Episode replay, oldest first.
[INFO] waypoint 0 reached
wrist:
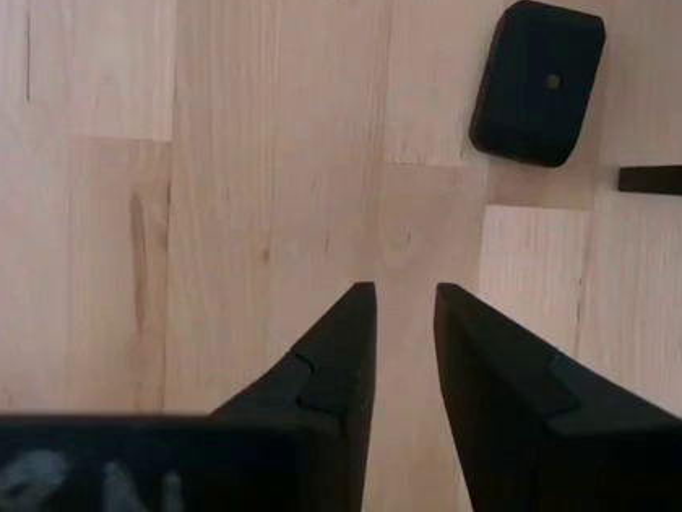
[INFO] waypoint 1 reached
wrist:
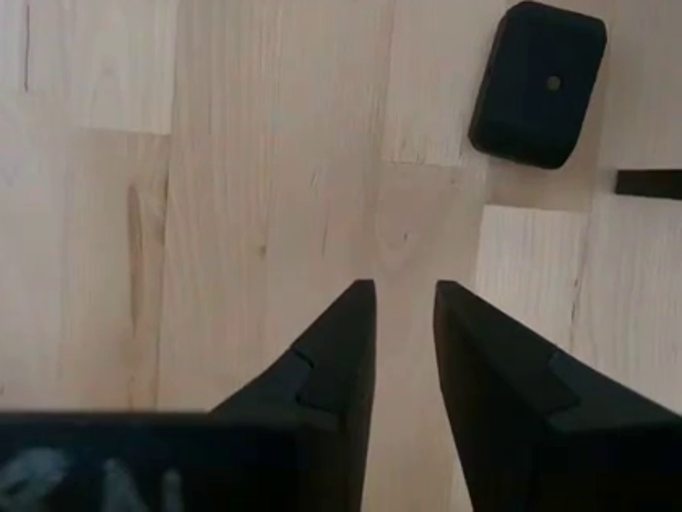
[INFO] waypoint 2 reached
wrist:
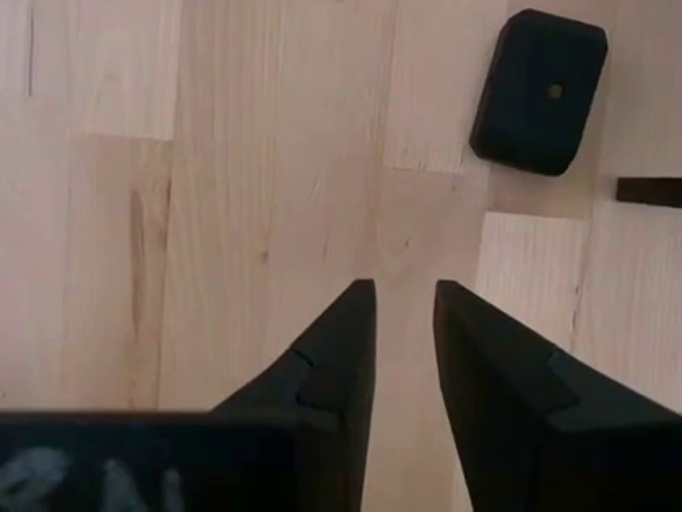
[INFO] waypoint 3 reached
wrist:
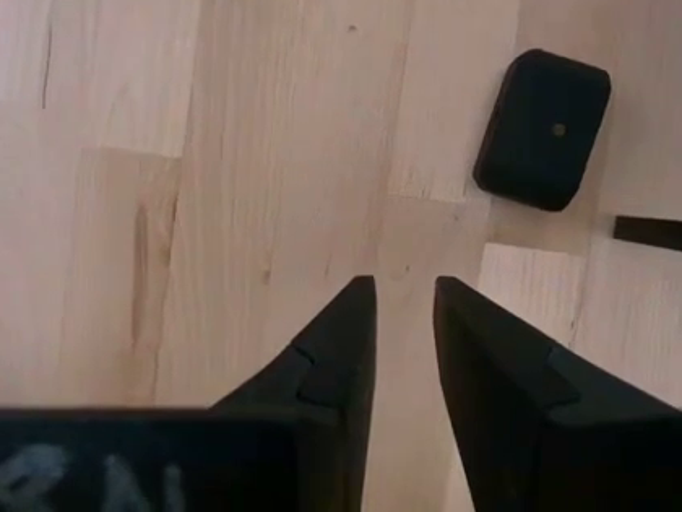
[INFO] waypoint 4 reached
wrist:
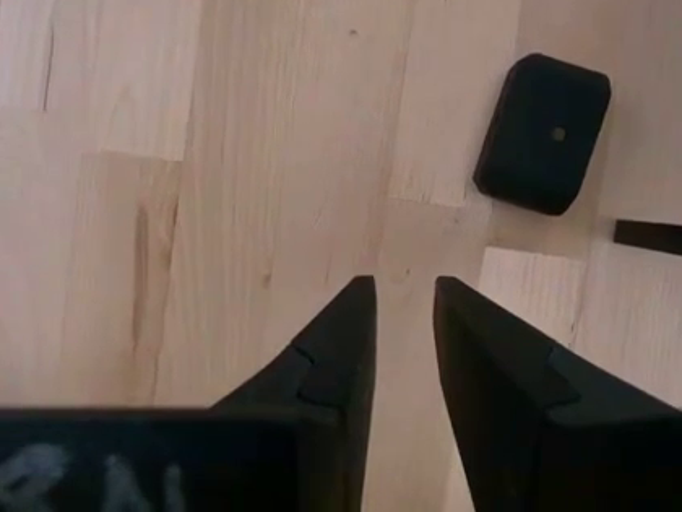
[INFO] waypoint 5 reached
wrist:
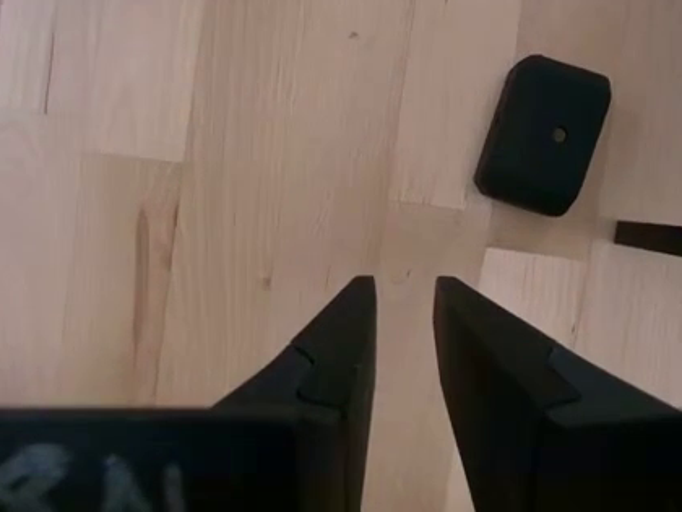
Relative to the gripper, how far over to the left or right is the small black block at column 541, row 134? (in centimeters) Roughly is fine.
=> right by 6 centimeters
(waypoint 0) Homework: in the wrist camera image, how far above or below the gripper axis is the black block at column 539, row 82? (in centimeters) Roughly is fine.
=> up by 3 centimeters
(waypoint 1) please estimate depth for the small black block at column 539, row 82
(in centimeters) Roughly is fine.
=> approximately 21 centimeters
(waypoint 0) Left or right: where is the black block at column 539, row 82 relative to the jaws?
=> right
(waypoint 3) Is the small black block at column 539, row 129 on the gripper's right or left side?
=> right
